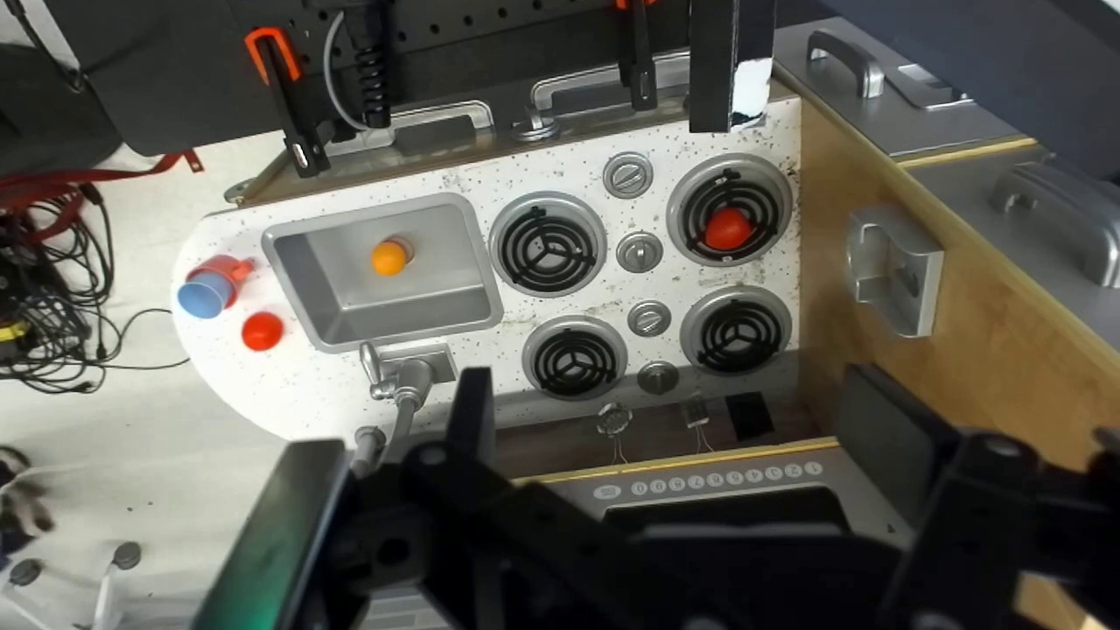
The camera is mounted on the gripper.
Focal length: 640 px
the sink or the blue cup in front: The blue cup.
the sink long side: 25 centimetres.
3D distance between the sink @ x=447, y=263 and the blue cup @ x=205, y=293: 27 centimetres.
